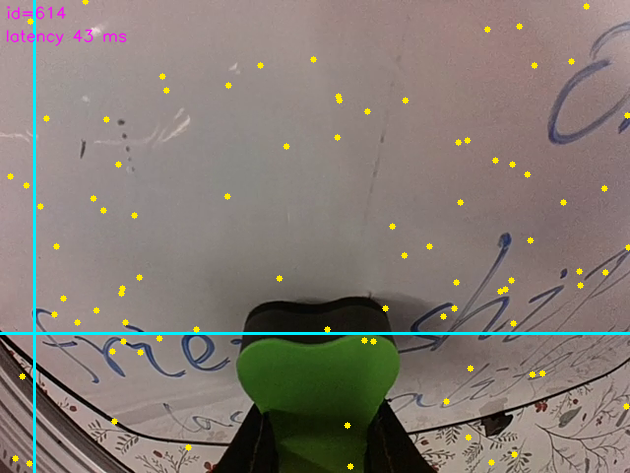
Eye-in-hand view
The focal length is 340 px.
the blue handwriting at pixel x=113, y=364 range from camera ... 11 cm
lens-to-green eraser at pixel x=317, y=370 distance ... 7 cm
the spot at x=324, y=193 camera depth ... 7 cm
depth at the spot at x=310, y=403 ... 8 cm
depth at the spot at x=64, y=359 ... 11 cm
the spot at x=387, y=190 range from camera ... 7 cm
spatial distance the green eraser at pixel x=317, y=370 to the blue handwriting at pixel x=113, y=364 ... 9 cm
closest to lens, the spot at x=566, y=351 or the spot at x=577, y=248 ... the spot at x=577, y=248
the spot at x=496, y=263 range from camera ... 8 cm
